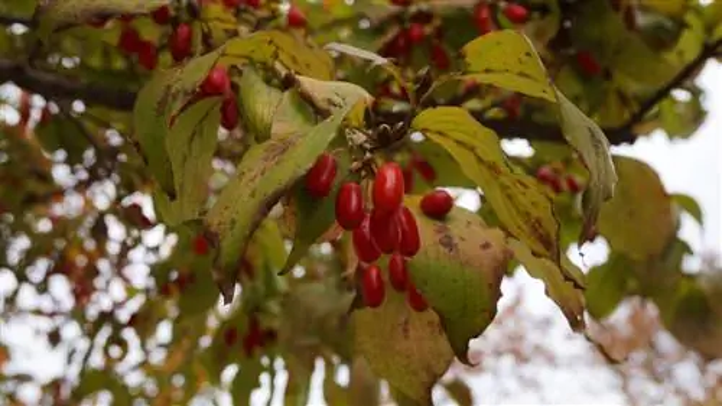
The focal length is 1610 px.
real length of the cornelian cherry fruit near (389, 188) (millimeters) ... 15
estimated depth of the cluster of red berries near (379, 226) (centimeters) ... 48
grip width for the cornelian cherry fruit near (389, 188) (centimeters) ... 1
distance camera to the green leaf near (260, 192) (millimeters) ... 439
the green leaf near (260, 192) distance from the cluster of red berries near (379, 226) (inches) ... 2
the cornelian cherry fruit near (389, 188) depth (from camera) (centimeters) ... 48
